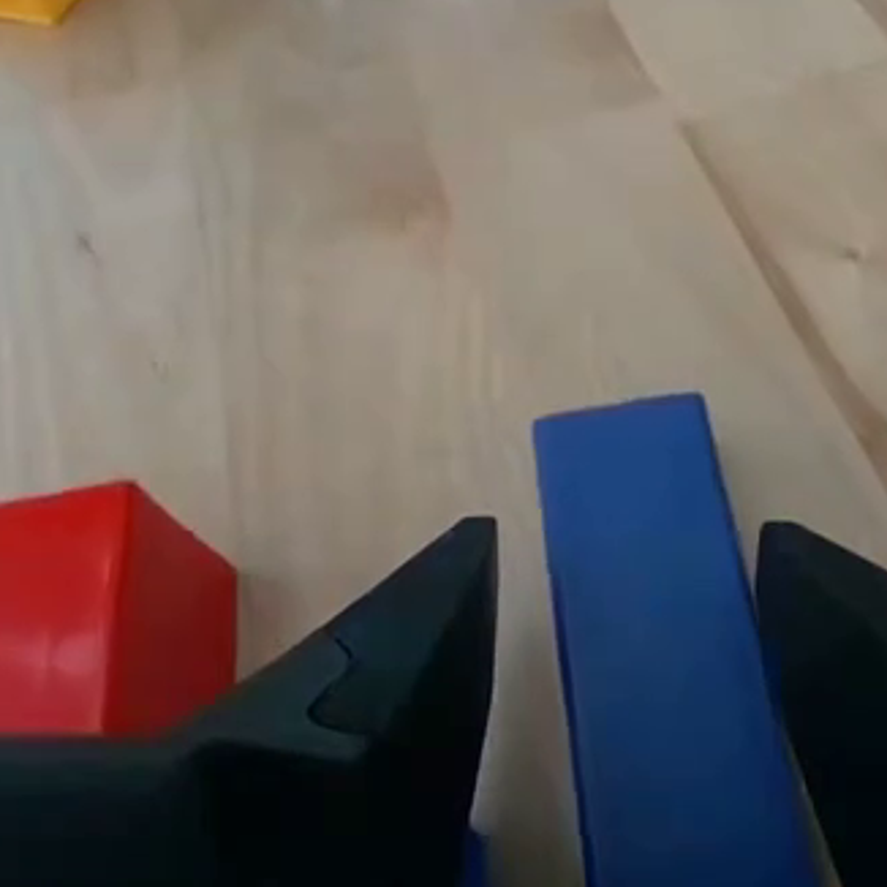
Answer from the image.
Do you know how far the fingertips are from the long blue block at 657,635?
9 mm.

